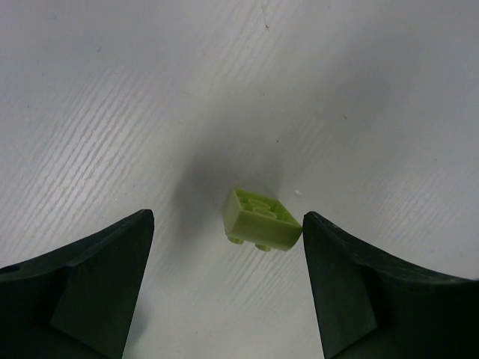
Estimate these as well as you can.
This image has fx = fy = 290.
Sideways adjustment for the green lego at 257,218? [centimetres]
1.5 cm to the right, approximately.
